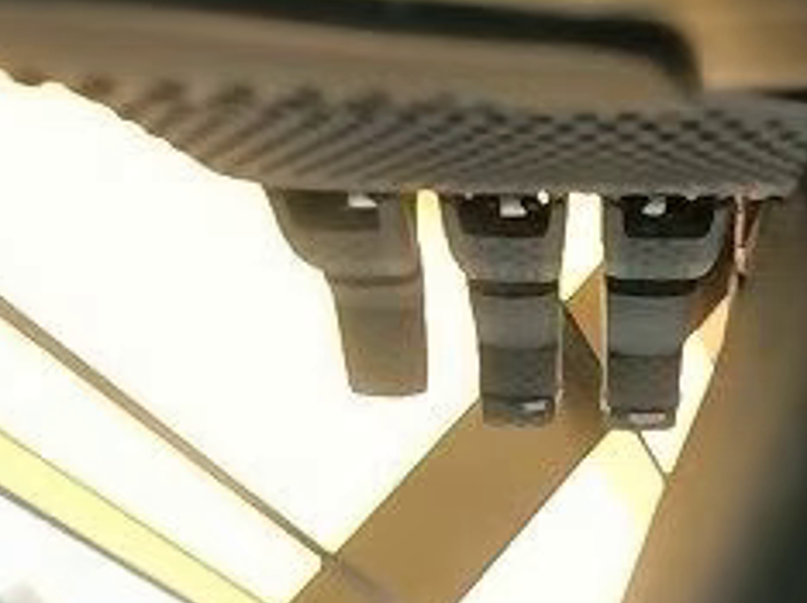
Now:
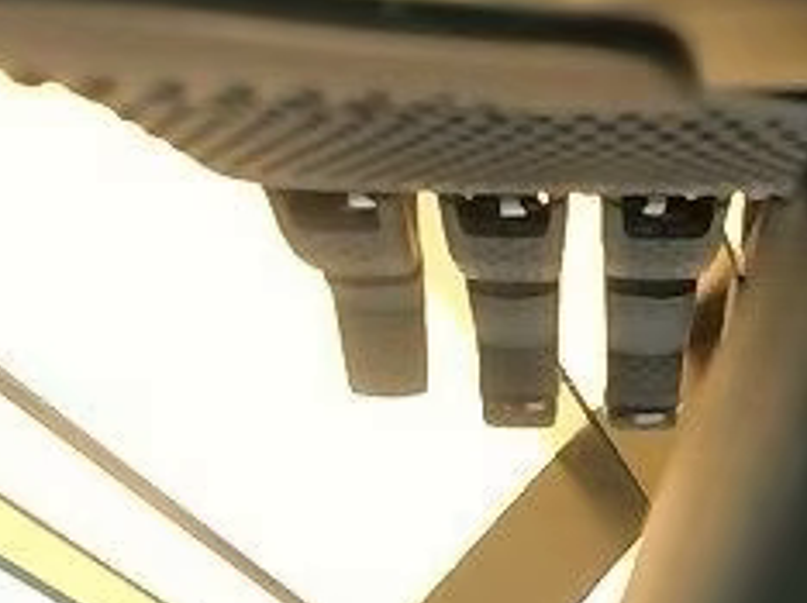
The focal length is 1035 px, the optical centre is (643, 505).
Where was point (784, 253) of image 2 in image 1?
on the gripper
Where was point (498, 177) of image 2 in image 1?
on the gripper
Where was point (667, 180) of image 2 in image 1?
on the gripper
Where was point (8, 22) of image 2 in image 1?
on the gripper
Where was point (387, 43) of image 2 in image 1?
on the gripper
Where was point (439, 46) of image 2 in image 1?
on the gripper
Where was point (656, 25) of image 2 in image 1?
on the gripper
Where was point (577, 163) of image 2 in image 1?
on the gripper
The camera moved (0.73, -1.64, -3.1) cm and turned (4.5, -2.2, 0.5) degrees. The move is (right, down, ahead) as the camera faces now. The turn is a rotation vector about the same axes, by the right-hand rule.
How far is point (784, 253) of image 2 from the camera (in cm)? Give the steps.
In image 1: it moves with the camera, so can't triangulate
Estimated depth ≈ 6.0 cm
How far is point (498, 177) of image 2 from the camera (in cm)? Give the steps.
In image 1: it moves with the camera, so can't triangulate
Estimated depth ≈ 7.5 cm
